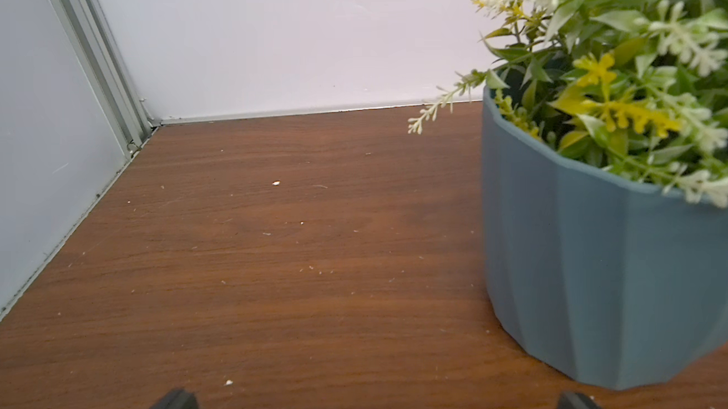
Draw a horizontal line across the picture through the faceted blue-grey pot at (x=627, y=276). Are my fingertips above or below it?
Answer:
below
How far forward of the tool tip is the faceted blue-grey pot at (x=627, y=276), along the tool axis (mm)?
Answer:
41 millimeters
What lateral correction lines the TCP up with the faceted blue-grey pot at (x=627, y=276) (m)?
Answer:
0.090 meters right
